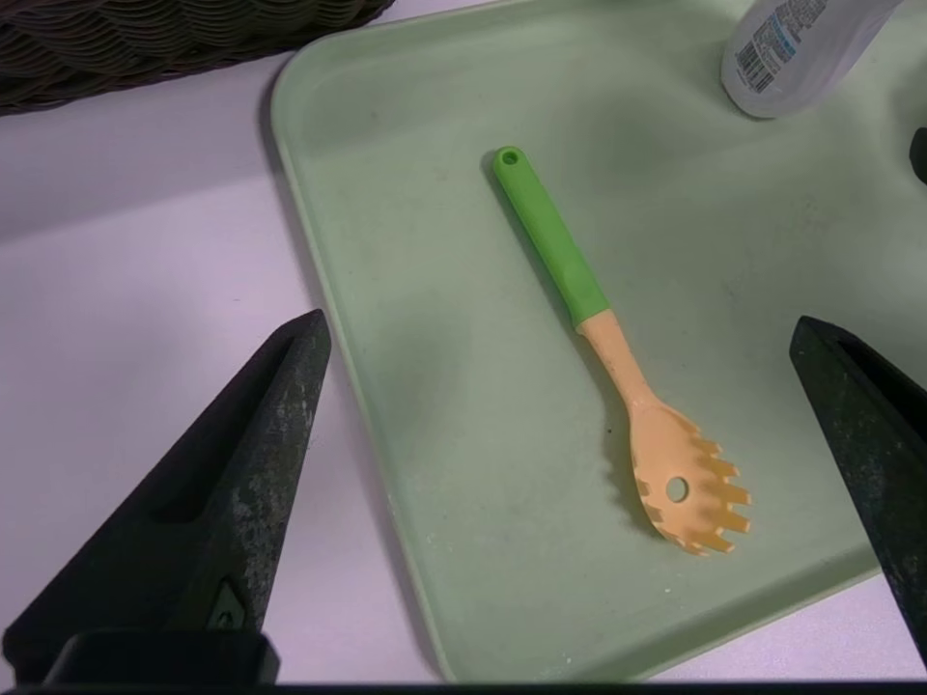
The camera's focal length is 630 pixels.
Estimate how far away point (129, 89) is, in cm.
23.9
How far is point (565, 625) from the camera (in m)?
0.230
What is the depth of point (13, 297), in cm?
22.1
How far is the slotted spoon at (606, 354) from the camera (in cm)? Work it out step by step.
Real size ~ 17.0 cm
Edges: (493, 171), (728, 551)
Apparent size = sqrt((728 - 493)**2 + (551 - 171)**2) = 447 px
Distance from the camera = focal length * real size / apparent size = 630 * 17.0 / 447 = 24.0 cm
